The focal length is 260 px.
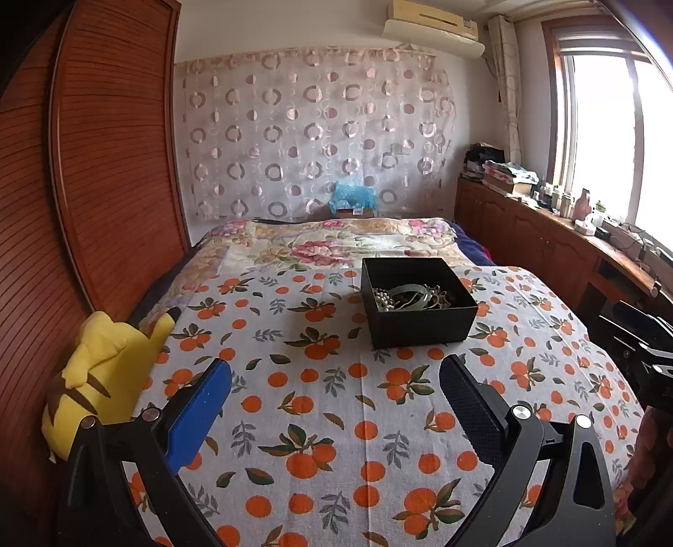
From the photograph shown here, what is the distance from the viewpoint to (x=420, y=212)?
7.052ft

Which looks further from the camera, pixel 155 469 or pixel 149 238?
pixel 149 238

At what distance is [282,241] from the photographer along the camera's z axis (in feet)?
4.263

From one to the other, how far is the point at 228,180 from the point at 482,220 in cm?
209.0

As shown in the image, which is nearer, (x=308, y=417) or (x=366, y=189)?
(x=308, y=417)

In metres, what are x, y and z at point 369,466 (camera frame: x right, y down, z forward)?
(0.029, 0.154, 0.182)

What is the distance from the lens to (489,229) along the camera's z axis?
1705mm

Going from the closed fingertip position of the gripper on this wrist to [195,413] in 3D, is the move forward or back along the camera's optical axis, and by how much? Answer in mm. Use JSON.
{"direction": "back", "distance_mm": 58}

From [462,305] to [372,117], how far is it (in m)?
1.974

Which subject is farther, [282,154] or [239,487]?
[282,154]

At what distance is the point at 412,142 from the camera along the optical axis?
1839 millimetres

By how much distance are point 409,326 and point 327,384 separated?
0.112 meters

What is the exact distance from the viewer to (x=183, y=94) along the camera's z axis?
1.398 metres

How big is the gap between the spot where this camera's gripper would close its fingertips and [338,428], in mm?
129

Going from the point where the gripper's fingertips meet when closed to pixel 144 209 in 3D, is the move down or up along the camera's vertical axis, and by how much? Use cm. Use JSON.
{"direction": "up", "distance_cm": 34.3}

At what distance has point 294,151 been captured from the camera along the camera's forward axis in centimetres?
183.3

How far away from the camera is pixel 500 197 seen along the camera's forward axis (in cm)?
152.3

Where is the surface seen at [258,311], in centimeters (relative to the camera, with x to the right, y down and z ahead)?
(-11.2, 3.6, 36.1)

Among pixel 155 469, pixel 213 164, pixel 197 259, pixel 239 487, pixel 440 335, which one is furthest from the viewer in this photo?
pixel 213 164

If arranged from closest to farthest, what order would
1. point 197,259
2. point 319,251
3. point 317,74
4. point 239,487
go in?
1. point 239,487
2. point 197,259
3. point 319,251
4. point 317,74

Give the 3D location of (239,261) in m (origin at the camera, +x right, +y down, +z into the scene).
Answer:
(-0.423, -0.107, 1.079)

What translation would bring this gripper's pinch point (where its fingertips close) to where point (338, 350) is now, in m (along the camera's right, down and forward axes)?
(0.003, 0.041, 0.170)

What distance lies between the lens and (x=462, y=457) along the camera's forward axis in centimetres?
17.7

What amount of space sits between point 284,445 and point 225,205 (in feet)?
7.125

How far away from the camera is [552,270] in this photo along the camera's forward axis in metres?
1.119

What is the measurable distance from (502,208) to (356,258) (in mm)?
1246

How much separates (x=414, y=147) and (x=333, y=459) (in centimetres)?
221.6
